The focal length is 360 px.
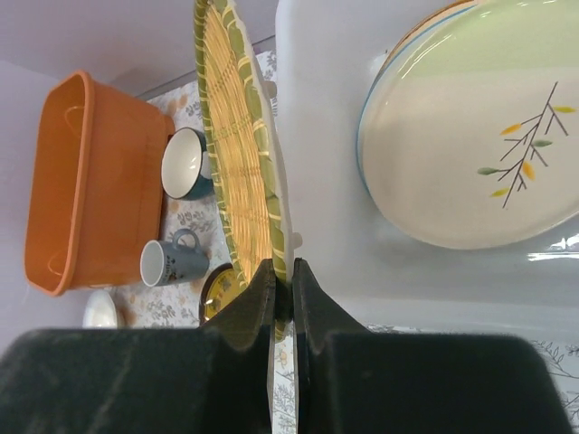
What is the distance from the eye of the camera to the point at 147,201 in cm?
63.7

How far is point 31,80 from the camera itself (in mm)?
742

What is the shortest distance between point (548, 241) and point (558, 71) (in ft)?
0.421

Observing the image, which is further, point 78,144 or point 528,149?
point 78,144

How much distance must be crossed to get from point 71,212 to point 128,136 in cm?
28.3

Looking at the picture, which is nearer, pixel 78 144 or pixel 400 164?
pixel 400 164

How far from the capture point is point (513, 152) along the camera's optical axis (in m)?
0.254

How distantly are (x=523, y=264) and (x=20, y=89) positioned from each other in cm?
92.4

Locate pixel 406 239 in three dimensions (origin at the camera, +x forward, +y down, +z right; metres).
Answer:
(0.359, 0.018, 0.118)

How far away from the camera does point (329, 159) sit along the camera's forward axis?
13.39 inches

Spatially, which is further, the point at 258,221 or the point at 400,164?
the point at 400,164

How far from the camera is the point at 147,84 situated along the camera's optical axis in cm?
76.6

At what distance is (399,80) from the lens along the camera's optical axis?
354mm

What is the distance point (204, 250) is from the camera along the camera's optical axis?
0.588m

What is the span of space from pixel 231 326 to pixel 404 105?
0.328 metres

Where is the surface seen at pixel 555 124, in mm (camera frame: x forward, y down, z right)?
(237, -65, 180)

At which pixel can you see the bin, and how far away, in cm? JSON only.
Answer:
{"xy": [334, 108], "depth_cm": 35.1}

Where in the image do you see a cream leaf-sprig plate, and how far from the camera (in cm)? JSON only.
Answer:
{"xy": [479, 153], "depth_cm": 27.2}

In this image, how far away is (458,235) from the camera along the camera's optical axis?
0.268 meters
